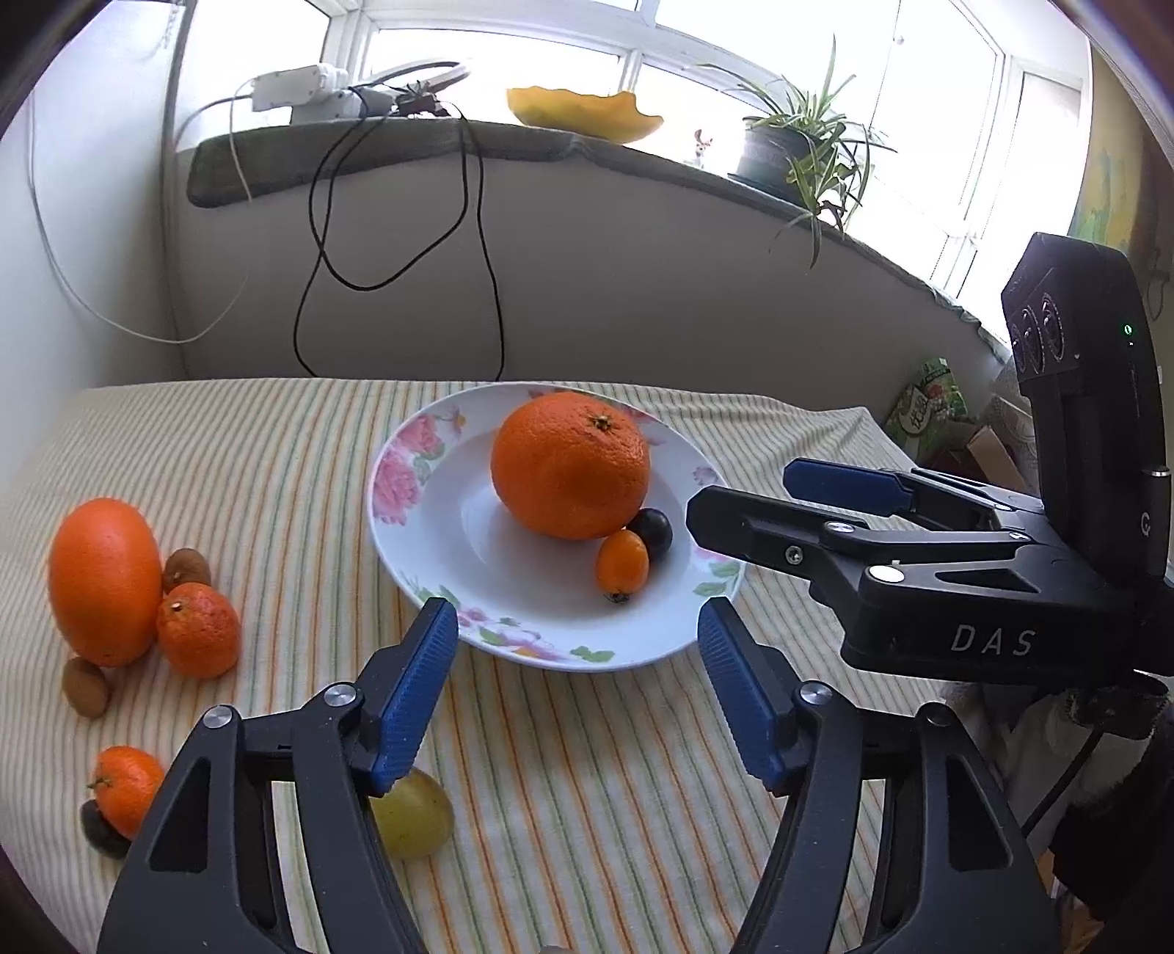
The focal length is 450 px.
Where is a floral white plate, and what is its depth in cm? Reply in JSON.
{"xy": [523, 594], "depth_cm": 19.1}
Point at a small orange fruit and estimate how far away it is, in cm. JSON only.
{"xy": [621, 564], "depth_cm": 19.3}
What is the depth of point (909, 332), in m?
0.609
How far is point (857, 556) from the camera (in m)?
0.086
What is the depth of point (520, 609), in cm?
17.9
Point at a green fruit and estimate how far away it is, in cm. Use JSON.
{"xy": [413, 816], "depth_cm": 9.8}
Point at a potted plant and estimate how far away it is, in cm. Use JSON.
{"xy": [805, 153], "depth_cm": 36.3}
